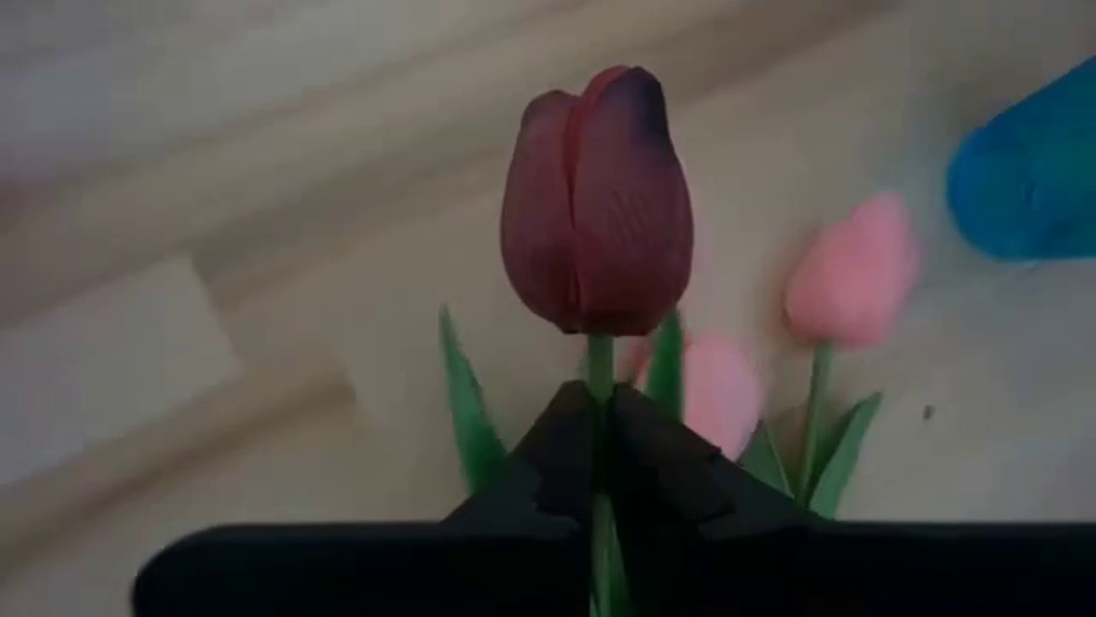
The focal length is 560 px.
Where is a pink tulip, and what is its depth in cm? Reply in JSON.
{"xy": [853, 276], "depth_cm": 16.8}
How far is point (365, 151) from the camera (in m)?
0.17
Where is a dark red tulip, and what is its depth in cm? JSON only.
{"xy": [595, 203], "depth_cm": 9.0}
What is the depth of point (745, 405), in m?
0.17
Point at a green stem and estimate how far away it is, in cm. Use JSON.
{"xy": [824, 350], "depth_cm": 18.6}
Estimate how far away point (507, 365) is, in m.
0.17
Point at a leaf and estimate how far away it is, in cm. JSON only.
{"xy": [482, 448], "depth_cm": 16.8}
